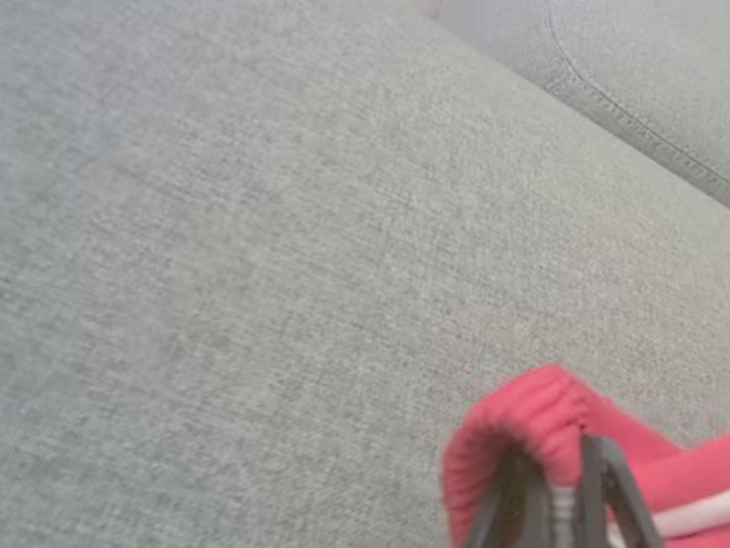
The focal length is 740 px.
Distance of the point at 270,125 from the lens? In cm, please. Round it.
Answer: 21 cm.
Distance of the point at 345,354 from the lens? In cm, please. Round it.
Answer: 16 cm.
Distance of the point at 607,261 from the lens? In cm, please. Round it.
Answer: 23 cm.
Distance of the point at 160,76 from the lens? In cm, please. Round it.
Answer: 20 cm.
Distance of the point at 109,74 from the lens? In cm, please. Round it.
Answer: 20 cm.
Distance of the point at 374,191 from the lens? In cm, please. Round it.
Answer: 20 cm.
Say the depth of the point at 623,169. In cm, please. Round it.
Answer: The camera is 31 cm from the point at 623,169.
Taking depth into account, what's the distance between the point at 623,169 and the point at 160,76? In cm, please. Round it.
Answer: About 19 cm apart.
